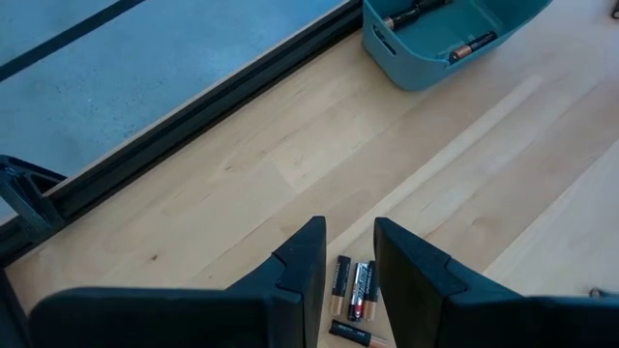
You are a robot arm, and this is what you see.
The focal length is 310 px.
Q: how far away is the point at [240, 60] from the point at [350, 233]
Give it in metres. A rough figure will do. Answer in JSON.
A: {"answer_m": 1.20}
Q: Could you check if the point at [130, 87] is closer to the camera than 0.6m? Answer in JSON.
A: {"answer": false}
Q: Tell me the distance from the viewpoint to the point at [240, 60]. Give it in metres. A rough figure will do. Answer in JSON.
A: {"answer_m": 1.28}
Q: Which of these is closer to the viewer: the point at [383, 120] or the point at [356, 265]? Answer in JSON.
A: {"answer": "point at [356, 265]"}
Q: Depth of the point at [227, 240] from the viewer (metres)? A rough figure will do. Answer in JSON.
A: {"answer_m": 0.25}
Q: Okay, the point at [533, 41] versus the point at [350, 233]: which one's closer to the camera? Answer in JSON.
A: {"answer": "point at [350, 233]"}
